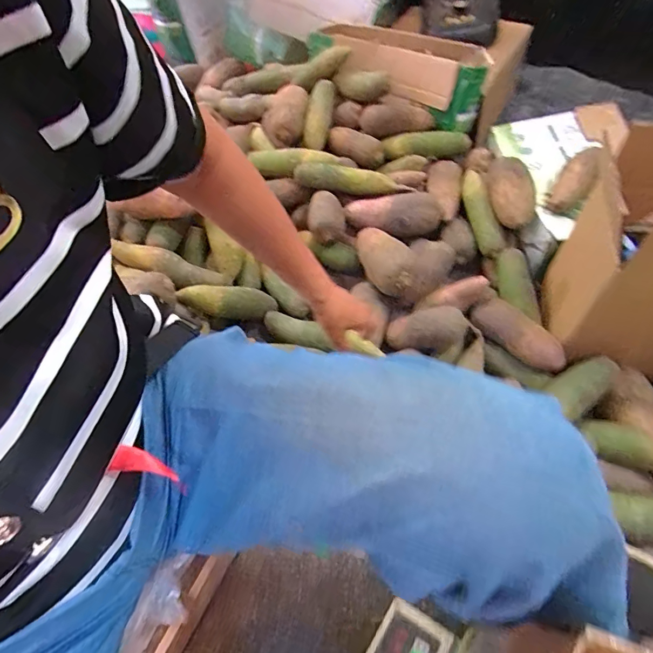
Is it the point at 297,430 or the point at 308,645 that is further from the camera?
the point at 308,645

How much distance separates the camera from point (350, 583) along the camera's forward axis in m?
0.584

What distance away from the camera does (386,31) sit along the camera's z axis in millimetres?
947

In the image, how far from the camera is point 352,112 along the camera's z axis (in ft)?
3.278

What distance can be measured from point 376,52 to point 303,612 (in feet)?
3.599

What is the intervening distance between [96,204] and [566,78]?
1226mm

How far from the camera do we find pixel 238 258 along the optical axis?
0.822 metres

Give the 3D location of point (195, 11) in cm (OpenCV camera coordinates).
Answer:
(-39.3, -94.2, 128.9)

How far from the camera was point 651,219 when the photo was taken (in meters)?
0.652

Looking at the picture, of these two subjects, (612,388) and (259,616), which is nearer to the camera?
(259,616)

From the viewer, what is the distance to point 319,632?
0.559 metres

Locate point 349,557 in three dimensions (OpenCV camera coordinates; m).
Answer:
(0.033, 0.321, 0.600)

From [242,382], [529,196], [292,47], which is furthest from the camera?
[292,47]

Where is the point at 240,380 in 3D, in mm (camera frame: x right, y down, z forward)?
(-59, 38, 299)

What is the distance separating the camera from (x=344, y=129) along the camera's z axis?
0.956 m

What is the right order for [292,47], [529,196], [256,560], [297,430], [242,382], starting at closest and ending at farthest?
1. [297,430]
2. [242,382]
3. [256,560]
4. [529,196]
5. [292,47]

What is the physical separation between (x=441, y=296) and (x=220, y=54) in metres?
1.049

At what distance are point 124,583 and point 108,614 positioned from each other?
2.2cm

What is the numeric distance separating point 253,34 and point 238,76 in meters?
0.128

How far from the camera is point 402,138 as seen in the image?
3.145ft

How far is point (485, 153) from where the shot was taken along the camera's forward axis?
91.8 cm

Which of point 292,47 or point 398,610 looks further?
point 292,47

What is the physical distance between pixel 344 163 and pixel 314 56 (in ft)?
1.190
